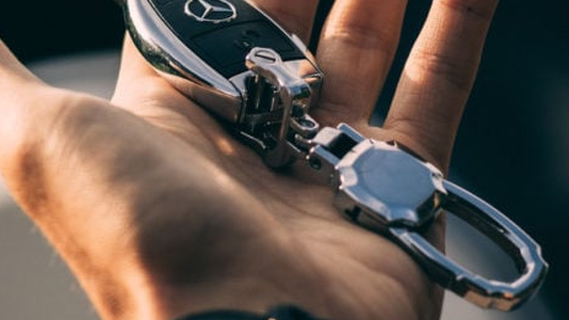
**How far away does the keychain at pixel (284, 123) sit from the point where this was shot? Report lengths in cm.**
Approximately 38.7 cm.

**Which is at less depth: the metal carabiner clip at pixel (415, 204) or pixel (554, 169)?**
The metal carabiner clip at pixel (415, 204) sits closer.

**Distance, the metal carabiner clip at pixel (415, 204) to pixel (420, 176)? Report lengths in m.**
About 0.009 m apart.

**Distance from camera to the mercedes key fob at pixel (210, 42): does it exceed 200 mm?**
yes

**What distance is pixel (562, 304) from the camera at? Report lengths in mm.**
471 mm from the camera.

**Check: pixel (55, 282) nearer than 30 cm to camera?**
no

